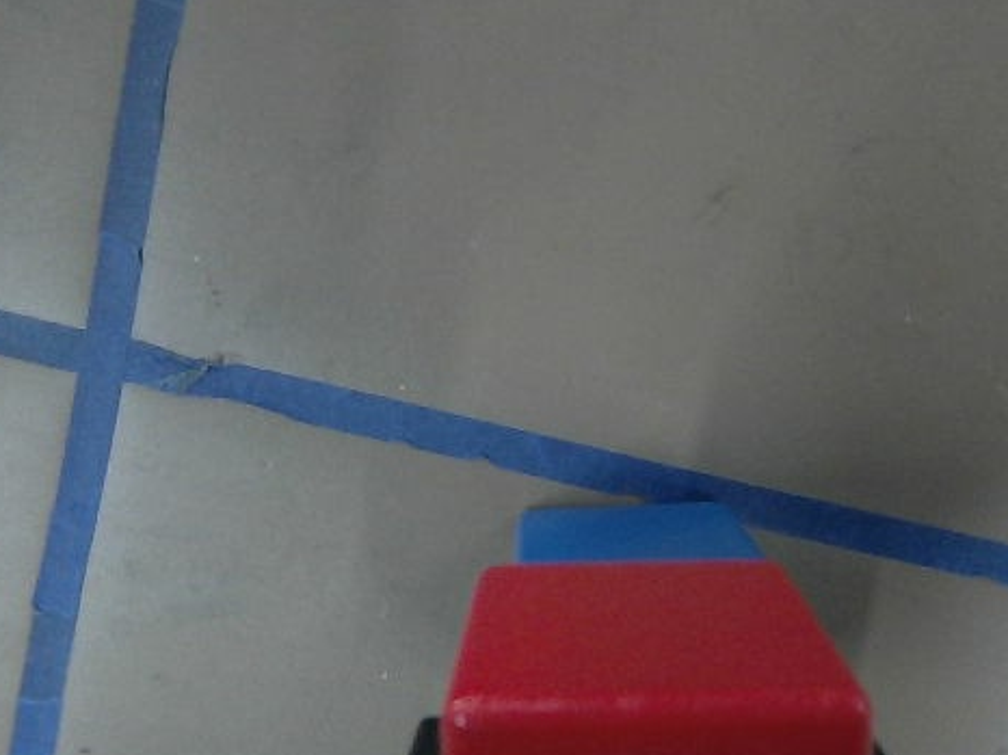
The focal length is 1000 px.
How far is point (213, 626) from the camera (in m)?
0.233
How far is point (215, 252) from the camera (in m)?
0.218
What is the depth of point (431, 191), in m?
0.218
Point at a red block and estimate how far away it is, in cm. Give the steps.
Pixel: (656, 725)
Endpoints: (442, 743), (870, 743)
Size in the image = 870 − 442 = 428 px
Actual size ≈ 5.1 cm
Distance = focal length × actual size / size in the image = 1000 × 5.1 / 428 = 11.9 cm
